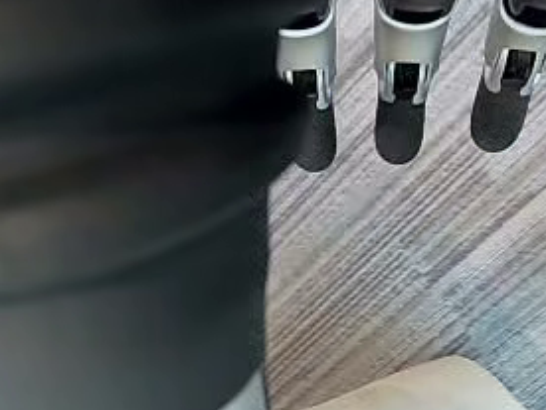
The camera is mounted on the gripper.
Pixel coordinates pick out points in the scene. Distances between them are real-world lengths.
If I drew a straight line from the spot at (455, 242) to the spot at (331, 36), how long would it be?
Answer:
17.2 in.
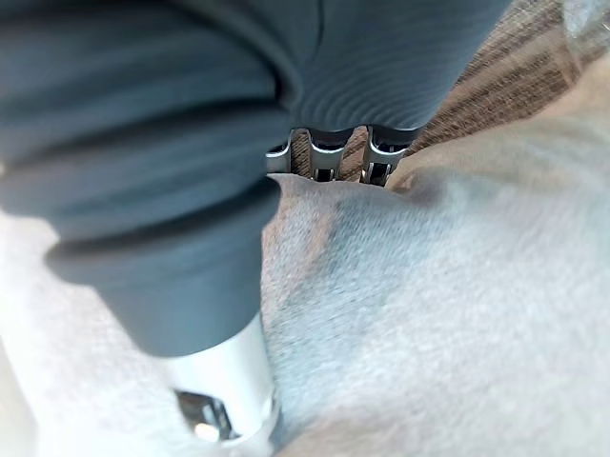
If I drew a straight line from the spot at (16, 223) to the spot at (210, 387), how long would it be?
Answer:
5.1 in.
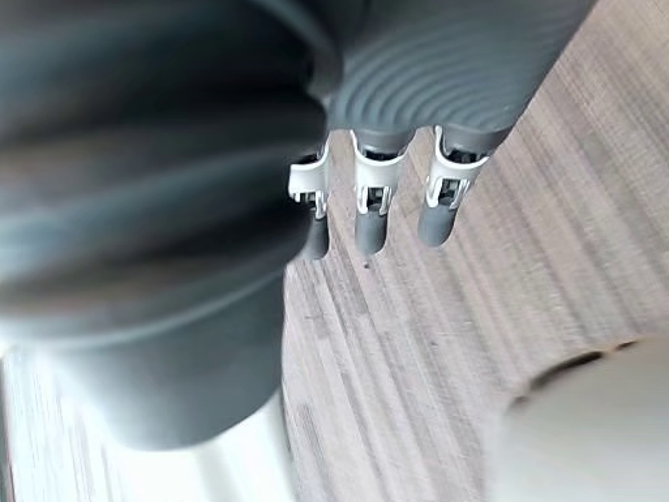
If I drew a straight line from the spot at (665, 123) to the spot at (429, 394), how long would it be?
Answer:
18.1 in.
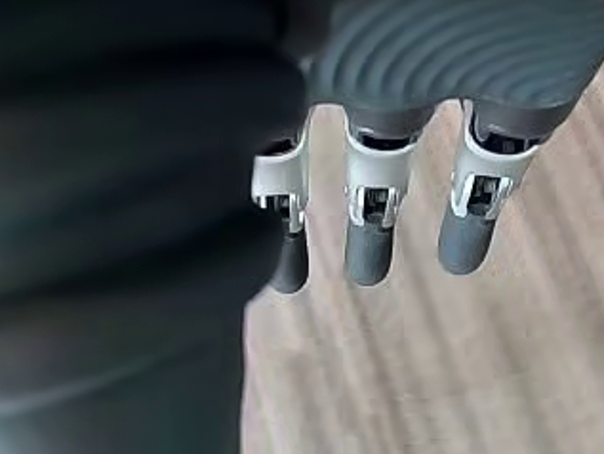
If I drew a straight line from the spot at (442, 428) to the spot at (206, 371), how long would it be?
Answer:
20.9 in.
